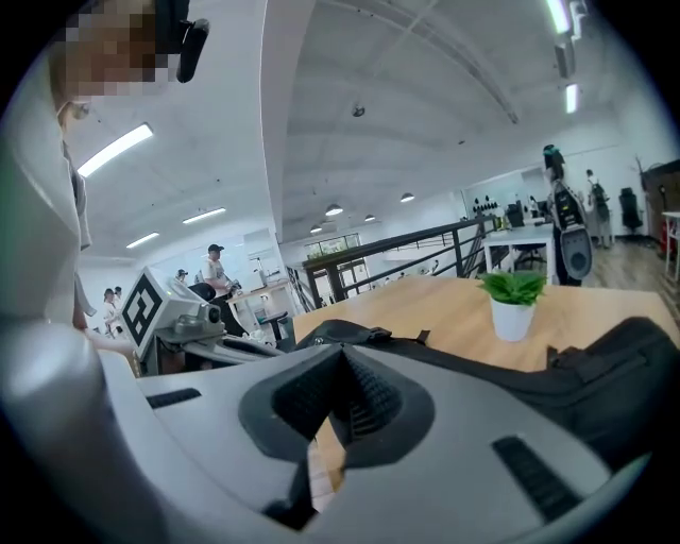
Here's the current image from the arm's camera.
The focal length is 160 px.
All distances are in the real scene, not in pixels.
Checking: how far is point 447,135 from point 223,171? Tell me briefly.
It comes to 607 centimetres.
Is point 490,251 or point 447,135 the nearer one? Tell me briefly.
It's point 490,251.
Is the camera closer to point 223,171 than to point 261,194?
yes
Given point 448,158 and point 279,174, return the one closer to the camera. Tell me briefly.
The nearer one is point 279,174.
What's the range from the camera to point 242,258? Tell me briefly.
About 458 centimetres from the camera.
